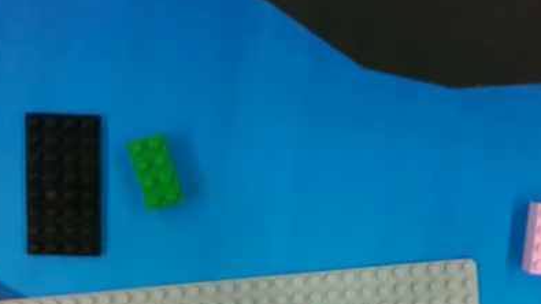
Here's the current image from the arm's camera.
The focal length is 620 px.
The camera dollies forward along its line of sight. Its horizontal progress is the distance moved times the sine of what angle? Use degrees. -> About 3°
